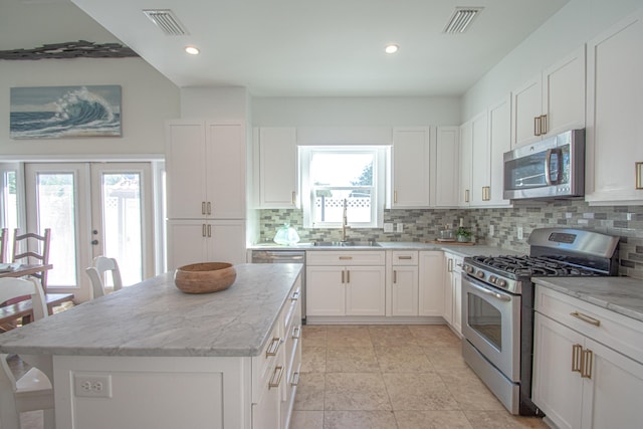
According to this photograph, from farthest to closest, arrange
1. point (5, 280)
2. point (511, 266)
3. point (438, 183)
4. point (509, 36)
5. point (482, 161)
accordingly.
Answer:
point (438, 183) > point (482, 161) > point (509, 36) > point (511, 266) > point (5, 280)

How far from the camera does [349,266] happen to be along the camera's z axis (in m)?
3.19

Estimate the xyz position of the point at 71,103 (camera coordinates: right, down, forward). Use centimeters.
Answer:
(-319, -141, 356)

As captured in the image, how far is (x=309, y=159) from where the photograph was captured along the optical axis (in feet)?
12.4

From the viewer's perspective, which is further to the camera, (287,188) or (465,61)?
(287,188)

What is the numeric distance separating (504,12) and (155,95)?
381cm

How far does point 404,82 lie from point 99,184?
163 inches

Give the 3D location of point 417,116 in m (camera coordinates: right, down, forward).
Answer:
(1.23, -1.26, 3.58)

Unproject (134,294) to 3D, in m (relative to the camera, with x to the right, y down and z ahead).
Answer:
(-0.95, 0.41, 1.42)

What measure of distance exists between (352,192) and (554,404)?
278 centimetres

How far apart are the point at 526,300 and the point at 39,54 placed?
5744 millimetres

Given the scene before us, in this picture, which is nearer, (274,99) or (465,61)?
(465,61)

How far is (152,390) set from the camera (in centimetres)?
90

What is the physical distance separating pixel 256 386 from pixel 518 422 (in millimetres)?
1833

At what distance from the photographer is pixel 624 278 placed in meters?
1.63

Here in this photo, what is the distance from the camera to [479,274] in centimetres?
208

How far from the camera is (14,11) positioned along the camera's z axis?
11.4 feet

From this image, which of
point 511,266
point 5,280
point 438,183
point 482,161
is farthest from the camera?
point 438,183

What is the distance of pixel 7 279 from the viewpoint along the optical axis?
1292 millimetres

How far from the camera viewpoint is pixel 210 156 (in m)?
3.14

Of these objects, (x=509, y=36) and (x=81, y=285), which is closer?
(x=509, y=36)

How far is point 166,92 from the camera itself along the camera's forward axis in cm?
359

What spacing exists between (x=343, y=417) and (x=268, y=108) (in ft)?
10.9
